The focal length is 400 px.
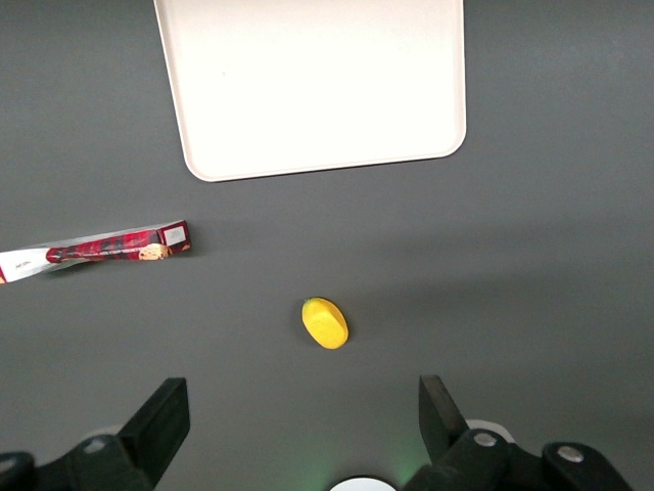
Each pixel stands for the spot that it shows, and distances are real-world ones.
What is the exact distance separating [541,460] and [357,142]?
1.564ft

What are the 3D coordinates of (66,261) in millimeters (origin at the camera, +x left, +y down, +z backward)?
(347, 14, -519)

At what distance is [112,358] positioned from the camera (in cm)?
63.3

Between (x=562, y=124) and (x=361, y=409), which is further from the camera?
(x=361, y=409)

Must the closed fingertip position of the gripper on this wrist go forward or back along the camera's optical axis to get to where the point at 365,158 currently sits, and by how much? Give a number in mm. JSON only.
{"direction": "forward", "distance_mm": 375}

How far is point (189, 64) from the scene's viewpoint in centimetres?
51.3

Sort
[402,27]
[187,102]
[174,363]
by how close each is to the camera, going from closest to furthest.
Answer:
1. [402,27]
2. [187,102]
3. [174,363]

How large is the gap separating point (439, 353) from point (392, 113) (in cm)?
36.2

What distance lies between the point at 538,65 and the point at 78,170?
634 millimetres

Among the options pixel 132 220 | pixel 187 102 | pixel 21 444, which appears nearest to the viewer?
pixel 187 102

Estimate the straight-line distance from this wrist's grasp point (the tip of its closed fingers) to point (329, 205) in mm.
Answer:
412

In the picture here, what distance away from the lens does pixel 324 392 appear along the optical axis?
0.636 meters

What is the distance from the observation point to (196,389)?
643 mm

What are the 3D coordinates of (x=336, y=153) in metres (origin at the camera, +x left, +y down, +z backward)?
(-0.009, -0.131, -0.538)

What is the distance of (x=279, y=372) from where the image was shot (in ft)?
2.066

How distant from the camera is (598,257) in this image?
562 millimetres

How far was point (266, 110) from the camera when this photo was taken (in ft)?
1.724

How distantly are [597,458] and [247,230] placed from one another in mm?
517

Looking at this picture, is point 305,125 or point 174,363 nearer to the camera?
point 305,125

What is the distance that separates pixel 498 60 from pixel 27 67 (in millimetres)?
613

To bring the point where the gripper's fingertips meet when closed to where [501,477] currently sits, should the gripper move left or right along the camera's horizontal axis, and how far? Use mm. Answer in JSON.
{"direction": "right", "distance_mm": 52}

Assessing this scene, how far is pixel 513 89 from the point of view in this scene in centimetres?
50.9

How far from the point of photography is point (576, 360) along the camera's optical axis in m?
0.606

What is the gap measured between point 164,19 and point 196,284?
1.173 feet

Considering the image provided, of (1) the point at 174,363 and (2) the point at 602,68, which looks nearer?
(2) the point at 602,68

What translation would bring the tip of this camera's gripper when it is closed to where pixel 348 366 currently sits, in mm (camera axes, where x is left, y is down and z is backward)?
(-42, 129, -459)

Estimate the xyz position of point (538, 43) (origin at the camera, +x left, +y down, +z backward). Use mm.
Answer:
(-261, -260, -494)
